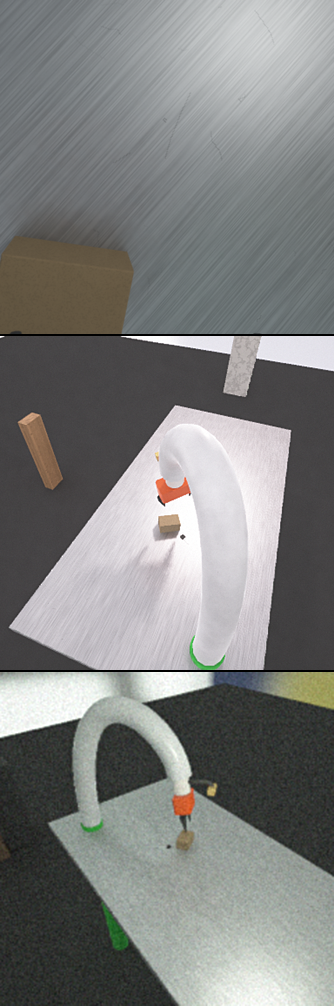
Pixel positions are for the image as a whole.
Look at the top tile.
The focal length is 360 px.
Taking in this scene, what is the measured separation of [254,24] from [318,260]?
17.8 cm

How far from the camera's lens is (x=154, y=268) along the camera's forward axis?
247mm

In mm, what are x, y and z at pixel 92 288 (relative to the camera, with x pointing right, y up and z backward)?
(-41, -68, -200)

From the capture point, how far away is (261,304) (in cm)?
26.6

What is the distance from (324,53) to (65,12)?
18.1 cm

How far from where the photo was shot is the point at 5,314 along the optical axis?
7.50 inches

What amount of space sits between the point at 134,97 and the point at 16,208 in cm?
10.3

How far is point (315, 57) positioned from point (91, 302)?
22.2 cm

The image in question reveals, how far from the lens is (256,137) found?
0.838 feet

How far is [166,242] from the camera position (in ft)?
0.810

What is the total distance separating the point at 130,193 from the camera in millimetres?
239

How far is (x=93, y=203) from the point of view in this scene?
234 mm

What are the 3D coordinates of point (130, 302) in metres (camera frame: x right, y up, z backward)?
(-0.024, -0.092, -0.245)

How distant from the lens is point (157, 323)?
0.820 feet

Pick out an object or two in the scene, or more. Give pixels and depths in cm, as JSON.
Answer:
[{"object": "box", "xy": [60, 289], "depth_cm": 19.6}]
